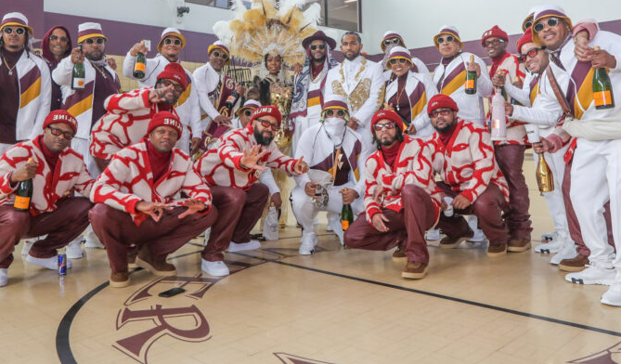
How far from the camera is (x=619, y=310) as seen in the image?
2.77 metres

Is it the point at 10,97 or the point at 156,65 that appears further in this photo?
the point at 156,65

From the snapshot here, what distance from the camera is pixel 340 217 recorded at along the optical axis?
15.3 feet

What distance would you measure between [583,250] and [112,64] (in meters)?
3.93

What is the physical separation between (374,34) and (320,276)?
549 inches

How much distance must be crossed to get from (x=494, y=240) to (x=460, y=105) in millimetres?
1174

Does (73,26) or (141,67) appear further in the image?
(73,26)

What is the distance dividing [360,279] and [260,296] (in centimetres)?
71

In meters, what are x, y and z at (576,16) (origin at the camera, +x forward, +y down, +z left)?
(12.53, -3.77, -6.06)

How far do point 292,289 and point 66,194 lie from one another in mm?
1726

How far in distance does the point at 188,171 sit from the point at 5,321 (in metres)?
1.36

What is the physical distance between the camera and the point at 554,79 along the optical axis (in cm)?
311

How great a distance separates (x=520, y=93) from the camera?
13.8 ft

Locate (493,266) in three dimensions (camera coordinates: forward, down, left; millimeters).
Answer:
(3797, 584, -1270)

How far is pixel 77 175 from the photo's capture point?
12.0 feet

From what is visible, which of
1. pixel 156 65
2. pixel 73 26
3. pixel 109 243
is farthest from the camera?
pixel 73 26

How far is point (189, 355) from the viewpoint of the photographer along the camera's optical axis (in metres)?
2.24

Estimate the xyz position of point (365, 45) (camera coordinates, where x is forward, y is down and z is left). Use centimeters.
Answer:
(1659, -415, -166)

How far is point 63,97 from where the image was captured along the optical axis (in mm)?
4347

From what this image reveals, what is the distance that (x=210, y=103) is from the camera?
16.5 ft

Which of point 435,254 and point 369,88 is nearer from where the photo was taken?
point 435,254

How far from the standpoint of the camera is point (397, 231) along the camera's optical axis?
155 inches

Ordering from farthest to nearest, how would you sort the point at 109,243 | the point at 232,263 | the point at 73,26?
the point at 73,26
the point at 232,263
the point at 109,243
